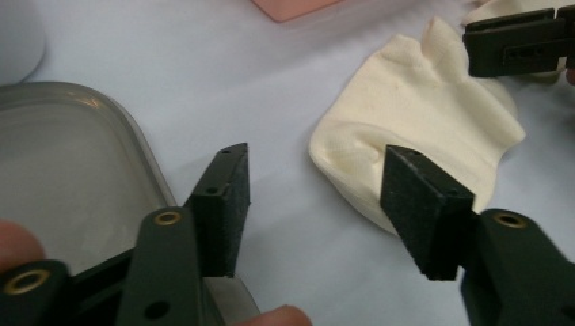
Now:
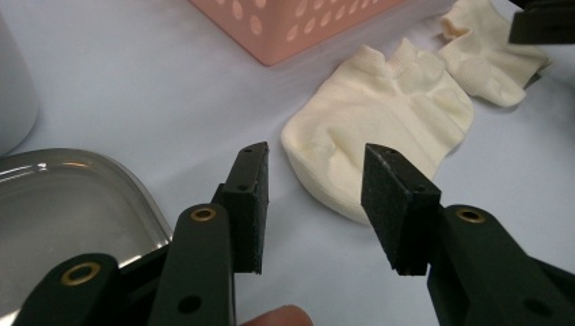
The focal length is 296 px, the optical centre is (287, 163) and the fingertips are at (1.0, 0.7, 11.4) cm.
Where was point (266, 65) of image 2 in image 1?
[277, 22]
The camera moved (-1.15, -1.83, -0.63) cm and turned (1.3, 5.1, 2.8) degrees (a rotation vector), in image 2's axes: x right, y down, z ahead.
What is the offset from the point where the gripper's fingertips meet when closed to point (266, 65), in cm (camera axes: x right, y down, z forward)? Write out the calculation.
Match in image 1: (277, 22)
Lens distortion: small
Corrected for the turn = (277, 22) rotated by (-1.3, -5.1, -2.8) degrees = (244, 30)
Disparity in y = 30 - 65 = -35 px
Pixels from centre = 30 - 163 = -133 px
Depth = (focal length × move down - pixels from centre × move ahead) / disparity = (296 × (-1.83) - (-133) × (-0.63)) / (-35) = (-541.68 - 83.79) / (-35) = -625.47 / (-35) = 17.9 cm
Right of the camera = (x - centre x) × depth / focal length = (266 - 287) × 17.9 / 296 = -1.3 cm
Down from the camera = (y - centre y) × depth / focal length = (65 - 163) × 17.9 / 296 = -5.9 cm
From the fingertips = (right, down, depth) - fingertips = (-1.3, -5.9, 17.9) - (1.0, 0.7, 11.4) = (-2.3, -6.6, 6.5) cm
Between the fingers? no
